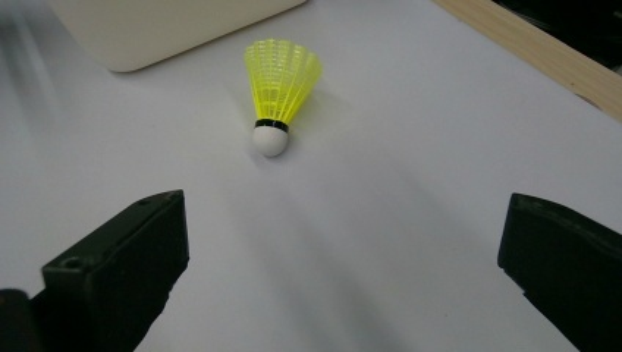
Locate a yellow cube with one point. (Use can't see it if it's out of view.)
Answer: can't see it
In this picture, how far from the camera is the spot at pixel [546, 122]? No need to be exact.
Answer: About 28 centimetres.
I need to know which is nearer the camera, the spot at pixel [226, 79] or the shuttlecock. (Use can't see it if it's out of view.)
Answer: The shuttlecock.
Find the distance between the spot at pixel [449, 82] and the camera. No need to be exact.
Answer: About 30 centimetres.
